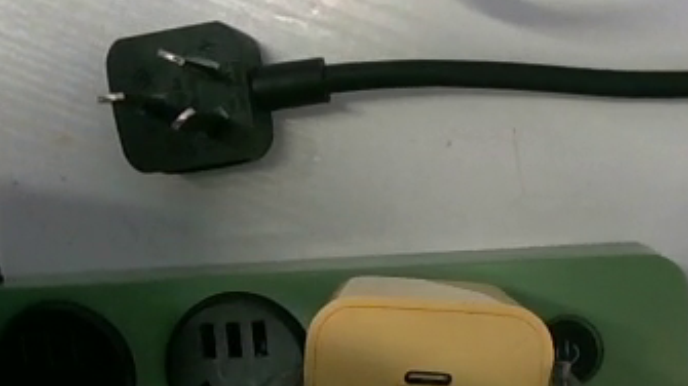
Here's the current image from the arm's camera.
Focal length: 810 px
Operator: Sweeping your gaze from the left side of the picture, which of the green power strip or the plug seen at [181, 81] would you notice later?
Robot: The green power strip.
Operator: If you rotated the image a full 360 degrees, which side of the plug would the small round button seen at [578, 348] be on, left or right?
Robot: Right.
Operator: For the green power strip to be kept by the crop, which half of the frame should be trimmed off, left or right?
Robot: Left.
